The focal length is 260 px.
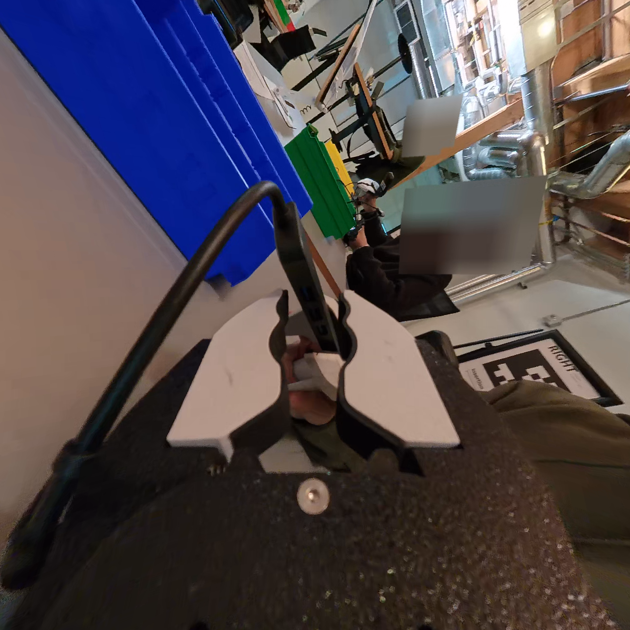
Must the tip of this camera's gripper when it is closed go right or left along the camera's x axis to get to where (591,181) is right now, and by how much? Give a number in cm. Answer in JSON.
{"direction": "right", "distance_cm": 257.0}

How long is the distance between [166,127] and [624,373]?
356.3 cm

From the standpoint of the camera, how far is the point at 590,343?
103.11 inches

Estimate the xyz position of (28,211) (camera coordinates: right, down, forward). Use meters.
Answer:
(-0.178, -0.064, 0.164)

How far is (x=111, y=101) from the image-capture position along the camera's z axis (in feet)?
0.667

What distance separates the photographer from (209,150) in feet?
0.675

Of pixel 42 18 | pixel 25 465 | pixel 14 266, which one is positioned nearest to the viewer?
pixel 25 465

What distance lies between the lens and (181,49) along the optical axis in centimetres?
33.0

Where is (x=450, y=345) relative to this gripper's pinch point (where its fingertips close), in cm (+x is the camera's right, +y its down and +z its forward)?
(12.7, 3.9, 10.3)

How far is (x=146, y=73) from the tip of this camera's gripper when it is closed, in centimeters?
20.5

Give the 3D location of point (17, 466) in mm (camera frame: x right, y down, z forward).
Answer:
(-137, 70, 122)

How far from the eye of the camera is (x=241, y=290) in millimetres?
334

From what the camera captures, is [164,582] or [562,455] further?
[562,455]

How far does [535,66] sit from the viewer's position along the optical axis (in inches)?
98.58

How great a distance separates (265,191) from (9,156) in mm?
206

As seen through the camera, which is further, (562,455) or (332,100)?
(332,100)

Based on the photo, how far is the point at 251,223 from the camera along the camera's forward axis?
0.232m

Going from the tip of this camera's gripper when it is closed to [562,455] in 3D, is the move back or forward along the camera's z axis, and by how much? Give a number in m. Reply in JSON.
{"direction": "forward", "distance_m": 0.146}

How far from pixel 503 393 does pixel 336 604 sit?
45.6cm

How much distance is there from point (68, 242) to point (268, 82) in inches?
43.23

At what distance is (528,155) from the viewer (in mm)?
2816

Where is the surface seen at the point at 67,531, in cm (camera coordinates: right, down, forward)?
(-4.5, 3.9, 4.8)

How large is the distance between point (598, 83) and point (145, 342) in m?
4.219

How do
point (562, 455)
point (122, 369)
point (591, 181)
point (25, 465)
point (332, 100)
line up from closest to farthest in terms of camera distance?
1. point (122, 369)
2. point (25, 465)
3. point (562, 455)
4. point (332, 100)
5. point (591, 181)

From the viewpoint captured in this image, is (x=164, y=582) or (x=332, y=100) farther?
(x=332, y=100)

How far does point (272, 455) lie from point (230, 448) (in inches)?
9.37

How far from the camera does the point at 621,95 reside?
2.645 metres
